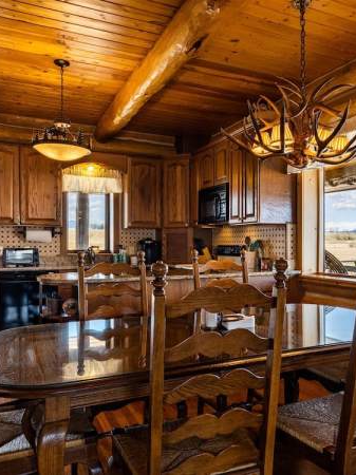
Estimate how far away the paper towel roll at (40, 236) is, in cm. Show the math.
Endpoints: (25, 235), (52, 235)
Actual span: about 34.2 cm
Span in pixels = 52 - 25 = 27 px
Focal length: about 420 px
Depth = focal length * actual span / span in pixels = 420 * 34.2 / 27 = 532.0 cm
